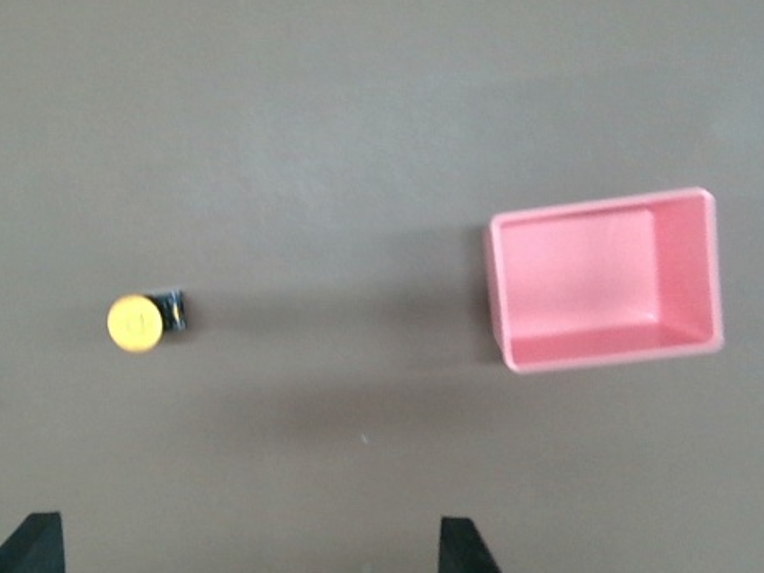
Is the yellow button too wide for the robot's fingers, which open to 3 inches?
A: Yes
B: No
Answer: B: No
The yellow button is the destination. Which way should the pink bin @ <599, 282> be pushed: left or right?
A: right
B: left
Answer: B: left
